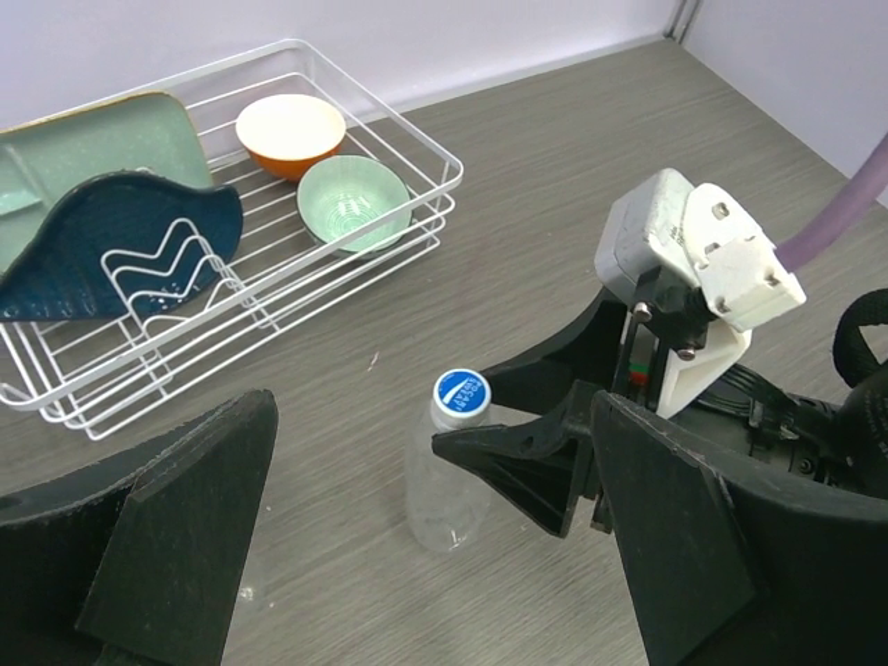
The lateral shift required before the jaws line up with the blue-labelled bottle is 6 millimeters to the right.
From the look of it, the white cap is 276 millimeters from the camera.
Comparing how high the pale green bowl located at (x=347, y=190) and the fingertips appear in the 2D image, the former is higher.
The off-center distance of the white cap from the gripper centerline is 12 millimeters to the right.
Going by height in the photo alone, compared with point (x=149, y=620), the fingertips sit higher.
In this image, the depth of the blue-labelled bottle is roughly 360 millimeters.
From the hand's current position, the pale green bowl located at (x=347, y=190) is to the left.
